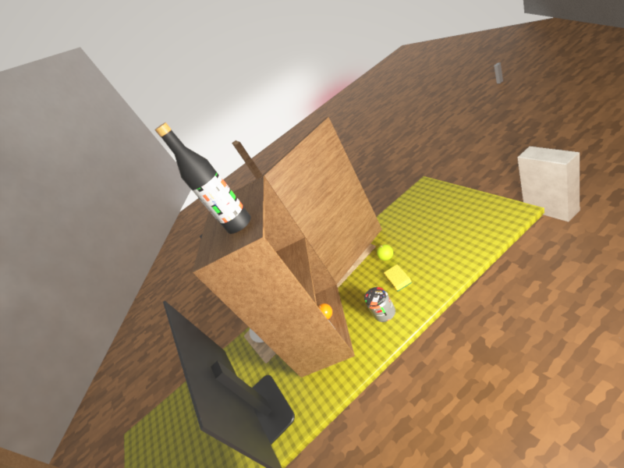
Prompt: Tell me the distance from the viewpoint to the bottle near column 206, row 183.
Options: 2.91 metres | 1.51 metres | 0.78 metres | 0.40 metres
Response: 0.78 metres

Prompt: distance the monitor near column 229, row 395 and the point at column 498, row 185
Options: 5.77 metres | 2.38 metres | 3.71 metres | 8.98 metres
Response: 2.38 metres

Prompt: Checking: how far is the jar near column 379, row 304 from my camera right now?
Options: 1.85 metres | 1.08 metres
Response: 1.08 metres

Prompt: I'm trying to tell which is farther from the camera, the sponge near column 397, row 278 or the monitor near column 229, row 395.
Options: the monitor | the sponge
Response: the sponge

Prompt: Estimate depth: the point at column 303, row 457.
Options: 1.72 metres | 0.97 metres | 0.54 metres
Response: 1.72 metres

